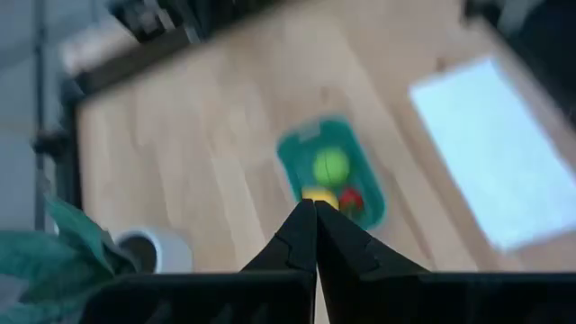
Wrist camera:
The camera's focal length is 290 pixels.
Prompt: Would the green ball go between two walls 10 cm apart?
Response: yes

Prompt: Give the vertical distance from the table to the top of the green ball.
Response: Measured up from the table, the highest point of the green ball is at 1.7 cm.

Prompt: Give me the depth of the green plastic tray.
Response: The scene depth at the green plastic tray is 42.3 cm.

